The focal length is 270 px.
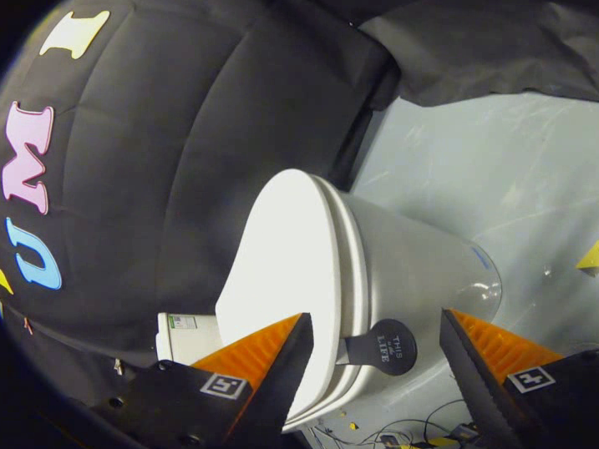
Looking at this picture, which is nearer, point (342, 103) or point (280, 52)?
point (280, 52)

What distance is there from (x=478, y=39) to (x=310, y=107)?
57.8 cm

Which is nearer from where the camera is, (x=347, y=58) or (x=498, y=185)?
(x=498, y=185)

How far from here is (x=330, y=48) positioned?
70.2cm

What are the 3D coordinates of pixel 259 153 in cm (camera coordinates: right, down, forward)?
(-14.0, -25.7, 84.8)

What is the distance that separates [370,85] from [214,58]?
0.578m

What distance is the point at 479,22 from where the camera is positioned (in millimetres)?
332

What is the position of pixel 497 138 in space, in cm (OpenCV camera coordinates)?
(42.1, -21.8, 43.9)

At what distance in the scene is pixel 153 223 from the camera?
2.698 feet

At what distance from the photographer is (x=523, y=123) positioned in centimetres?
37.8

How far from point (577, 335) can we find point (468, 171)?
46.3 cm

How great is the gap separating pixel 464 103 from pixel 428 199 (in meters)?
0.332

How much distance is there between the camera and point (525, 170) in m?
0.367

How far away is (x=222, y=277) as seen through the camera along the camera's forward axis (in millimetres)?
1092

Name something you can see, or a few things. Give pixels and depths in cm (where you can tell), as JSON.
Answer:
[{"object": "pale bowl", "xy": [418, 273]}, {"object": "yellow marker", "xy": [596, 256]}, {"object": "glossy grey floor", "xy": [545, 164], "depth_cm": 32.6}, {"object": "black cloth wall", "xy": [185, 115], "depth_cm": 67.1}]

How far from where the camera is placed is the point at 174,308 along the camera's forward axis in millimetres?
1069

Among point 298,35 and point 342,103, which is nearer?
point 298,35

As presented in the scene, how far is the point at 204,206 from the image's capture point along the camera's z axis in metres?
0.873
